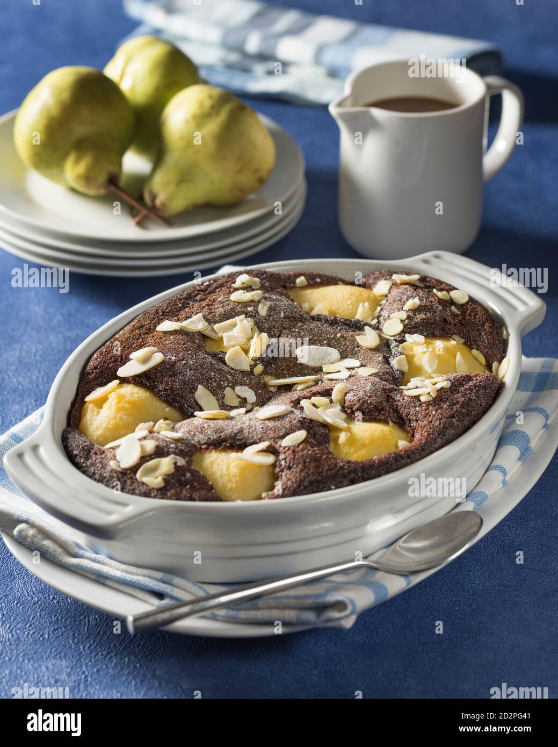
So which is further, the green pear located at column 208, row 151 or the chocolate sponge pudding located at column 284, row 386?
the green pear
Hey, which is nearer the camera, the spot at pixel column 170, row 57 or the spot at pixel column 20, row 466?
the spot at pixel column 20, row 466
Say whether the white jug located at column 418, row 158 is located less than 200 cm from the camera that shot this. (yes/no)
yes
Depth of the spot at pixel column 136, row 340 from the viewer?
around 61.0 cm
